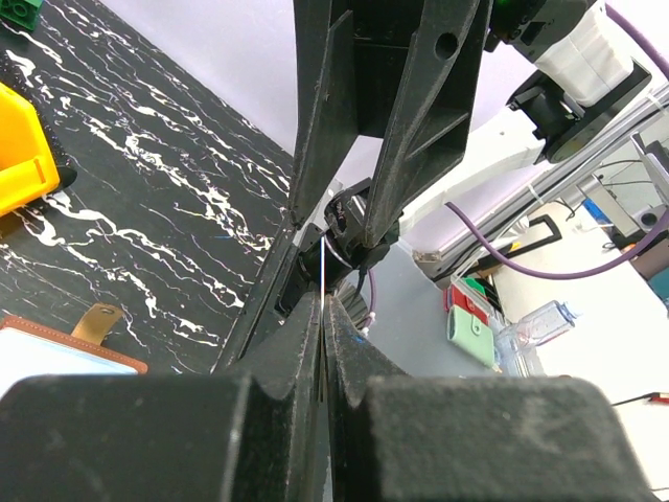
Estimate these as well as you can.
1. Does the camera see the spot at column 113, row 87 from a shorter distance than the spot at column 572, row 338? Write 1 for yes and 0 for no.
1
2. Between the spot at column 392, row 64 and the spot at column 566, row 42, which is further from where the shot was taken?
The spot at column 566, row 42.
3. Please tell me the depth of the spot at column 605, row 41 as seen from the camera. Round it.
0.35 meters.
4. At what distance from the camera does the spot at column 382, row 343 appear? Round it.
0.57 meters.
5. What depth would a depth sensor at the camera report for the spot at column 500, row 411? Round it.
0.03 meters.
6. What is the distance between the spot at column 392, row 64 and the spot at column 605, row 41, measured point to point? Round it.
0.28 meters.
